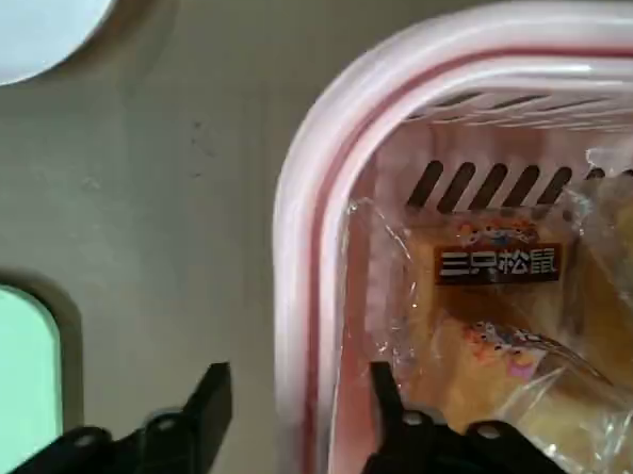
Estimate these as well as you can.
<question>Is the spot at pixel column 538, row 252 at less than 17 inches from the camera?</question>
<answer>Yes</answer>
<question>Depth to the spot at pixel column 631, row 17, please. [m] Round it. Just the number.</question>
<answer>0.07</answer>
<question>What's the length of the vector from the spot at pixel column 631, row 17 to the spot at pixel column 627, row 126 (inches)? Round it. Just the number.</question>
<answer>7</answer>
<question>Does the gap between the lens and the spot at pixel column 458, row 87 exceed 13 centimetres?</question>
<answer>No</answer>
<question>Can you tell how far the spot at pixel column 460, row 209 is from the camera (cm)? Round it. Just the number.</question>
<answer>24</answer>
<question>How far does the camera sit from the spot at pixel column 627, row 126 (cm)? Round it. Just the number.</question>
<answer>22</answer>
